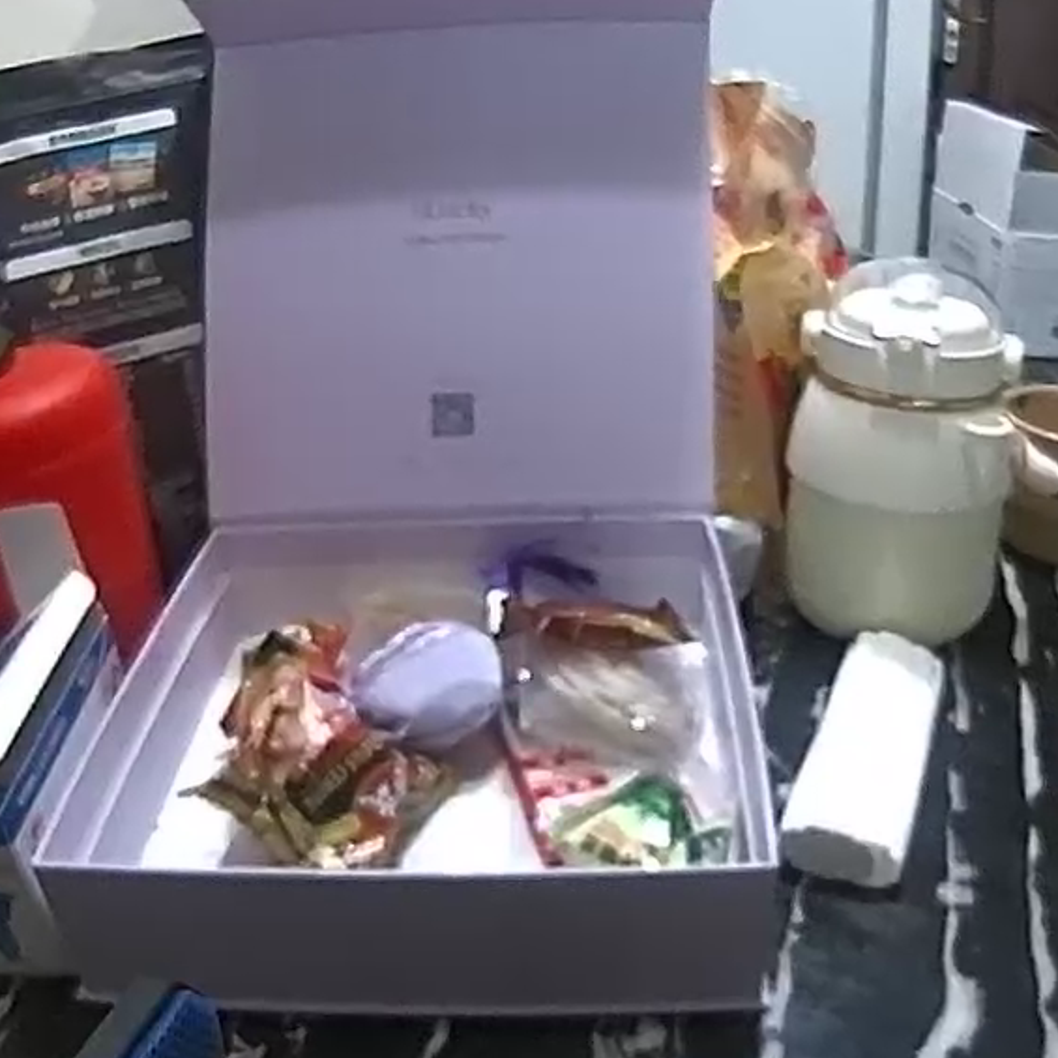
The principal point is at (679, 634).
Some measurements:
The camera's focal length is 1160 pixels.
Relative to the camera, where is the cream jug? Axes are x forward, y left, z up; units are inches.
(17.8, -3.8, 2.7)
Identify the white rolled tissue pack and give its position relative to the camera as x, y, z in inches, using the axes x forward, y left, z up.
(16.3, -3.0, -1.4)
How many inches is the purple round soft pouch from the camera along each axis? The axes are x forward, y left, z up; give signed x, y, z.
(16.4, 3.4, -0.3)
